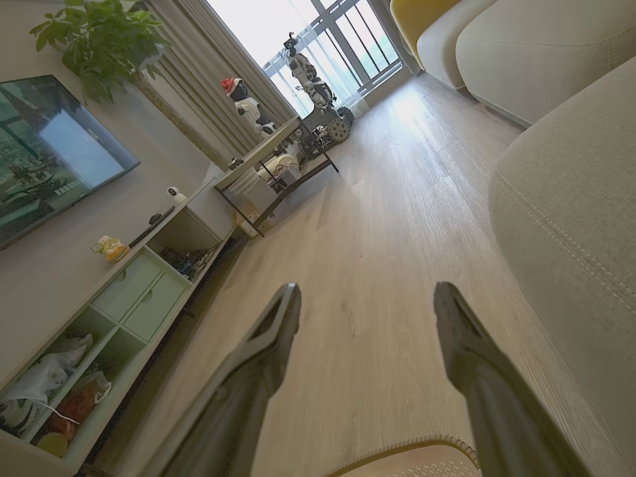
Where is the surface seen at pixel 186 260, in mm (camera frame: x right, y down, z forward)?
(-871, 147, 2384)

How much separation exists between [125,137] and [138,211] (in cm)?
72.9

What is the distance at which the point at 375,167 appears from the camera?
1974 mm

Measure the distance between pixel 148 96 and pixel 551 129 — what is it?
10.689ft

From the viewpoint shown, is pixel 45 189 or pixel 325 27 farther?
pixel 325 27

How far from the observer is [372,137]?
8.533ft

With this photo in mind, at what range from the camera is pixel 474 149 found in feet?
4.24

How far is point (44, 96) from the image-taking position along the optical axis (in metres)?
2.48

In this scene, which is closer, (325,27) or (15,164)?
(15,164)

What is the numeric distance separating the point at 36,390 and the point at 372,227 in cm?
144.2

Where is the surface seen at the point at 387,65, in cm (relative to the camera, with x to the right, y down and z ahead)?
(78.0, -193.5, 366.6)

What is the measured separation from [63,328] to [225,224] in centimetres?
117.1

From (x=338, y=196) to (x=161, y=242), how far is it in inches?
52.44

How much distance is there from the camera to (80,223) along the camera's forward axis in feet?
7.16

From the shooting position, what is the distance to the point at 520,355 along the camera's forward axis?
56.7 centimetres

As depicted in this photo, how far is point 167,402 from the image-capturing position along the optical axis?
1.52m

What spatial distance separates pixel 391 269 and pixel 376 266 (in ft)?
0.29

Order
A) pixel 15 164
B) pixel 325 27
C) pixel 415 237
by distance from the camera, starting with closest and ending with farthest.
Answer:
pixel 415 237, pixel 15 164, pixel 325 27

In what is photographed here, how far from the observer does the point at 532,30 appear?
73.0 cm

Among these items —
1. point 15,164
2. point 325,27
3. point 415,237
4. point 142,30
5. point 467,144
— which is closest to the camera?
point 415,237

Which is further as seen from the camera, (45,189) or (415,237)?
(45,189)

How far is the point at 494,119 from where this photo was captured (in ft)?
4.47

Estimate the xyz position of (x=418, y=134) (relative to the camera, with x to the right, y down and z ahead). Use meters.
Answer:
(0.584, -0.604, 1.893)
